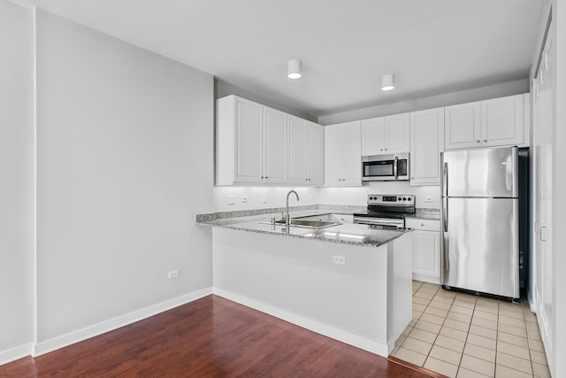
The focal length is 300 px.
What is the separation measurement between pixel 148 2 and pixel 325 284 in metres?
2.67

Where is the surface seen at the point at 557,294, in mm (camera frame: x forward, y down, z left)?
(1602, 570, -1488)

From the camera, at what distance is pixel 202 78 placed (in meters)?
3.49

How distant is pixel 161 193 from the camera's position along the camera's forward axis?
3.09 m

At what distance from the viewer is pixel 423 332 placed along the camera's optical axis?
8.72ft

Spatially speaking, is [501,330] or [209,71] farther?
[209,71]

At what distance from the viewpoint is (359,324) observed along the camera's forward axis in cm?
242

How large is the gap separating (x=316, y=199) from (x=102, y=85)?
391 cm

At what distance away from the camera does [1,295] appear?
2158 millimetres

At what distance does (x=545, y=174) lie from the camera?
7.16 ft

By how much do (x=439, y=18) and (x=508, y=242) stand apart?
8.36 feet

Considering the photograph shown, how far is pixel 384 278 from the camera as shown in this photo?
7.50ft

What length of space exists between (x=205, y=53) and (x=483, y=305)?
4.05 m

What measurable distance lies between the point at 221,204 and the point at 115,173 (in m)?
1.37

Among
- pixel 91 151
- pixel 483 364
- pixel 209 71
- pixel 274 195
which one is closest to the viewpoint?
pixel 483 364

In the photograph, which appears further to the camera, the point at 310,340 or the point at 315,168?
the point at 315,168

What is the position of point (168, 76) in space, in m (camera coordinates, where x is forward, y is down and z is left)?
(3.15, -1.20, 1.22)

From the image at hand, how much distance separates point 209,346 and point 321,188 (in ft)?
12.2

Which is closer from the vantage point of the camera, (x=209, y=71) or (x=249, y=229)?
(x=249, y=229)

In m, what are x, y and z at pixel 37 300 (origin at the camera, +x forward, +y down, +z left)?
(2.28, 0.86, 1.89)

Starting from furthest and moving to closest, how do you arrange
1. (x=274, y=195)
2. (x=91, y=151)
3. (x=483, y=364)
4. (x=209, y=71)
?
(x=274, y=195), (x=209, y=71), (x=91, y=151), (x=483, y=364)

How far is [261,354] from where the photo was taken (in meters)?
2.32

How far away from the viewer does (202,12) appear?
2.34 m
